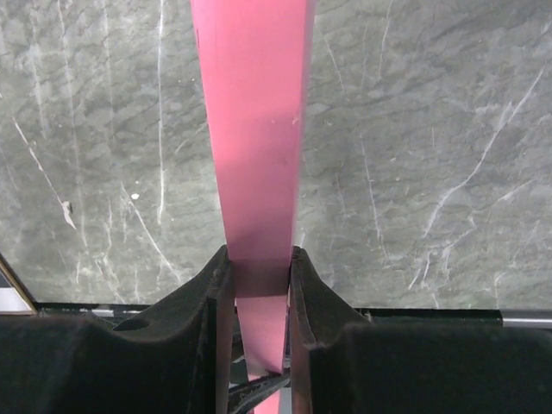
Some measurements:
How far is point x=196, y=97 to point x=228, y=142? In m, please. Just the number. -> 0.192
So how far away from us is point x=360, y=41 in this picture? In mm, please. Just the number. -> 226
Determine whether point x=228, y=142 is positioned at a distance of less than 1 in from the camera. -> No.
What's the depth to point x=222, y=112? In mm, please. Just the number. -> 86
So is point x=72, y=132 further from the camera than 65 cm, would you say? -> No.
